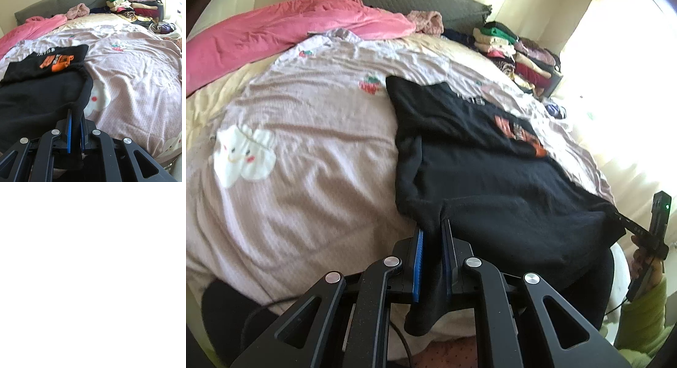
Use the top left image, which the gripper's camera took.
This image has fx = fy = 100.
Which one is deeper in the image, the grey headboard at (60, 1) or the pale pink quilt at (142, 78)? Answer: The grey headboard is further away.
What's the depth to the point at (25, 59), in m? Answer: Depth: 0.413 m.
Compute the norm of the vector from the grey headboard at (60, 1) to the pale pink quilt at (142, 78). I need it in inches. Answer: Around 87.0 in.
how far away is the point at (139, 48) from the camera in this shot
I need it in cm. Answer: Estimated at 34.5 cm.
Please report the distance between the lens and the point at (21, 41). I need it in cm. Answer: About 70.4 cm.
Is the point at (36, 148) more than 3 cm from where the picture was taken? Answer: yes
